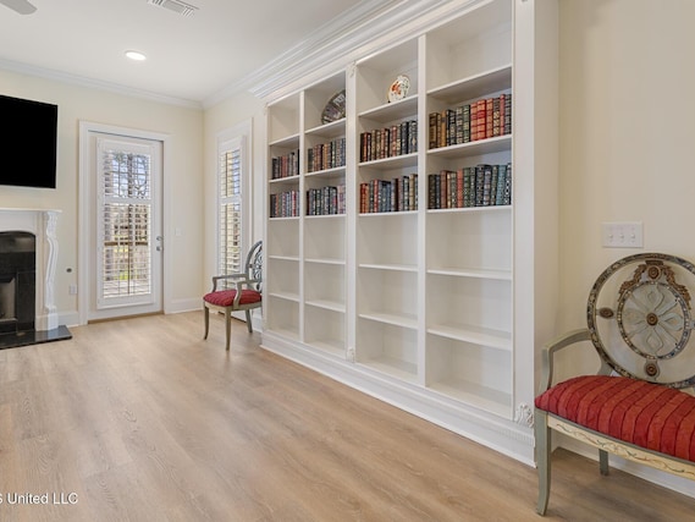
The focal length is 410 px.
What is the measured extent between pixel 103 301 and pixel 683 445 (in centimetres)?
552

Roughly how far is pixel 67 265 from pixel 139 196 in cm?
115

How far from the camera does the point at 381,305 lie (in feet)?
10.1

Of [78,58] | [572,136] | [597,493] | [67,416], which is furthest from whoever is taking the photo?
[78,58]

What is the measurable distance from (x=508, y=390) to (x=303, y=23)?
3.16 m

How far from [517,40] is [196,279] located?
4.93m

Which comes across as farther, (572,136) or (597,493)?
(572,136)

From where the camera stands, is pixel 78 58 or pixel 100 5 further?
pixel 78 58

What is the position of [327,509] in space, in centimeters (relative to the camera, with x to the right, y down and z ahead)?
(-8, 99, 162)

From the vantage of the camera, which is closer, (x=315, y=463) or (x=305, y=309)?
(x=315, y=463)

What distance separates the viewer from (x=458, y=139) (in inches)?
89.3

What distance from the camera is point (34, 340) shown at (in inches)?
161

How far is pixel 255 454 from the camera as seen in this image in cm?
204

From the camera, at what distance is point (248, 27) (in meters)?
3.45

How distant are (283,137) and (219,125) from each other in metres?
1.96

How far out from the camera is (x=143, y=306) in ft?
17.6

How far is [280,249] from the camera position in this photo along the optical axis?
383 centimetres

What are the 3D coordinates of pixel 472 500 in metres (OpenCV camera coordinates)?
(0.51, 0.98, 1.65)

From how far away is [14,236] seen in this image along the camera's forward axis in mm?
4316

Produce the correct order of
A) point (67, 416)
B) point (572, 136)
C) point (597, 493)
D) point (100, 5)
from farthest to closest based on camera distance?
1. point (100, 5)
2. point (67, 416)
3. point (572, 136)
4. point (597, 493)

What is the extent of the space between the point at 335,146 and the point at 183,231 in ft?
10.8

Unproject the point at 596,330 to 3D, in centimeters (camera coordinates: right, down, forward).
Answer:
(114, 32, 183)

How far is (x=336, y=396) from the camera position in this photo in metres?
2.76
